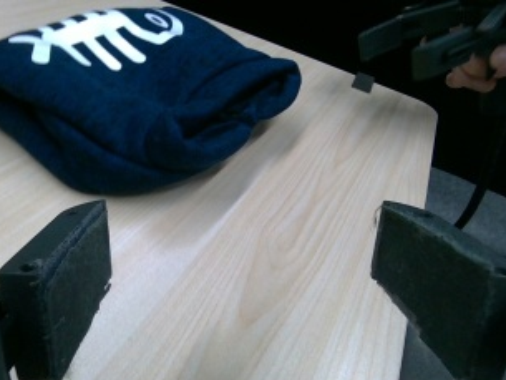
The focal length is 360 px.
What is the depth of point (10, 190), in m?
0.195
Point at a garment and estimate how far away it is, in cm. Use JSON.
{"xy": [126, 92], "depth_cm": 22.6}
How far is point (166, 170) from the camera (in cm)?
19.8
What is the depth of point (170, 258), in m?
0.182
